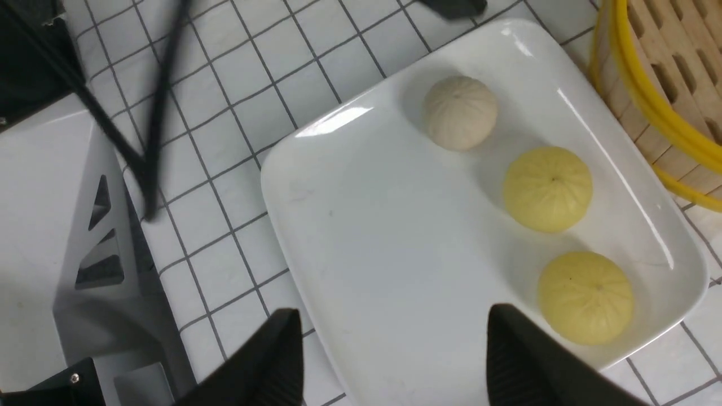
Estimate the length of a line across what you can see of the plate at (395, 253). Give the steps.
Physical span ~ 24.6 cm
Edges: (315, 327), (634, 146)
Span in the image = sqrt((634 - 315)**2 + (327 - 146)**2) = 367 px
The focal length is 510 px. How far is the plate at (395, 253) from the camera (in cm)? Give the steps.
Depth = focal length * physical span / span in the image = 510 * 24.6 / 367 = 34.2 cm
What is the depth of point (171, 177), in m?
0.432
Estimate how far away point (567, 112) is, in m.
0.363
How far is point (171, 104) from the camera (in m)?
0.450
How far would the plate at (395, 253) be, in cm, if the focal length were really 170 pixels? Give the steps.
Depth = focal length * physical span / span in the image = 170 * 24.6 / 367 = 11.4 cm
